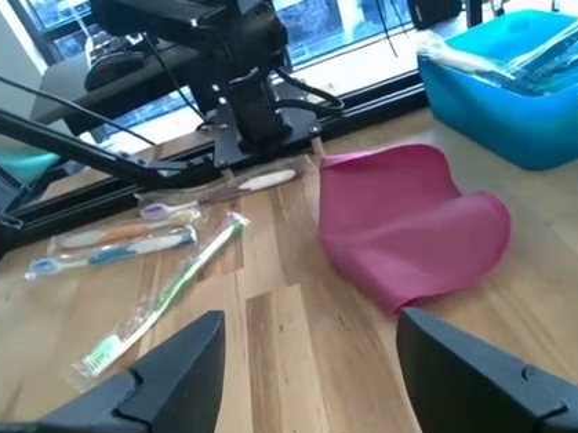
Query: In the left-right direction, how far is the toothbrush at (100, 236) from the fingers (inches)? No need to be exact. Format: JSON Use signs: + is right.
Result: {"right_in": -8}
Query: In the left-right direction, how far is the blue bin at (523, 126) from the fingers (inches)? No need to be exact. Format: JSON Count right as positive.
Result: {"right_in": 7}
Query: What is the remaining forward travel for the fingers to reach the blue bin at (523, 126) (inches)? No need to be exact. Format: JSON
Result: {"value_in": 10}
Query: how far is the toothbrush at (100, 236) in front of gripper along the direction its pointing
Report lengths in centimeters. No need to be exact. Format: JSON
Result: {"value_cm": 38}
